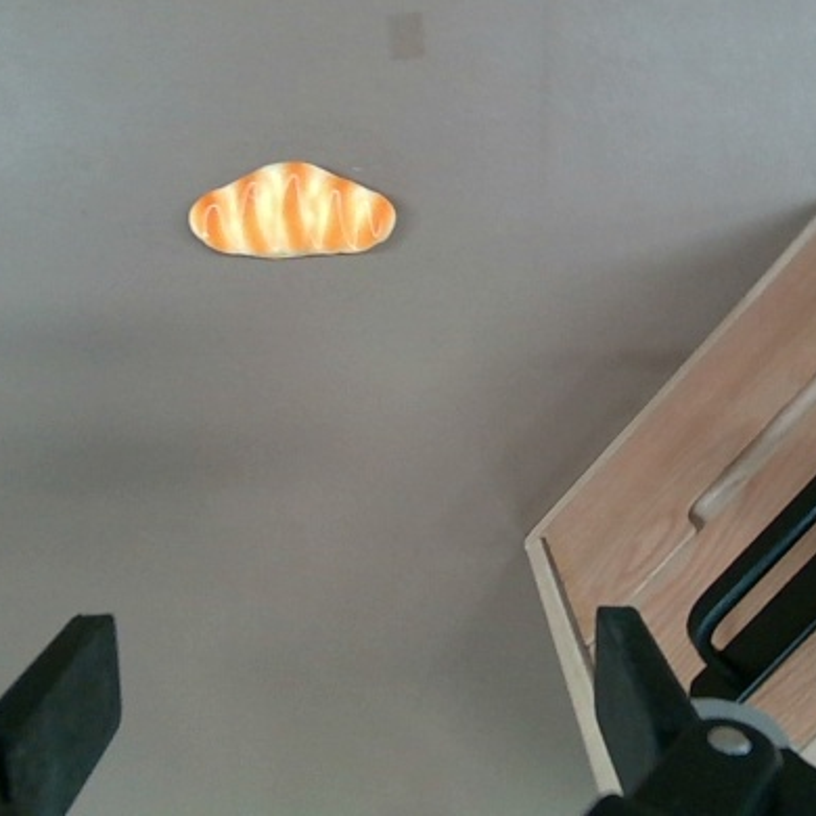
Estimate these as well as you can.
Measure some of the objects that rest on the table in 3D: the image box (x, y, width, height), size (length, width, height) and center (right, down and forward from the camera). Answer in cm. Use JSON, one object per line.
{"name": "orange bread", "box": [188, 161, 207, 98], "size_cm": [12.9, 6.0, 3.4], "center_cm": [-7.5, -13.1, 52.9]}

